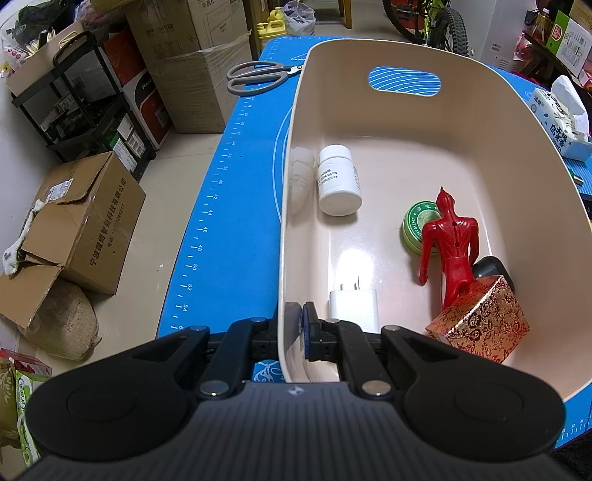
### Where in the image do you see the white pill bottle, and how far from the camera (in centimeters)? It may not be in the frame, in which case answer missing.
(339, 181), 23.0 centimeters

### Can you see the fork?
No

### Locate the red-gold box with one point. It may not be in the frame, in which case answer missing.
(481, 326)

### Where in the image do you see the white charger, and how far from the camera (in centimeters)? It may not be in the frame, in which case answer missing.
(353, 305), 19.3 centimeters

